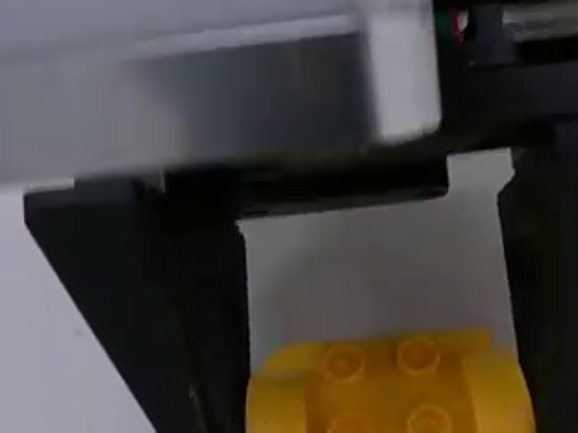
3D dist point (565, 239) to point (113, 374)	12.4 cm
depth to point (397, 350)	12.9 cm
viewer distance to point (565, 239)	11.2 cm
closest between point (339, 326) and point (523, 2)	point (523, 2)
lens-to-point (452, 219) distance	20.1 cm
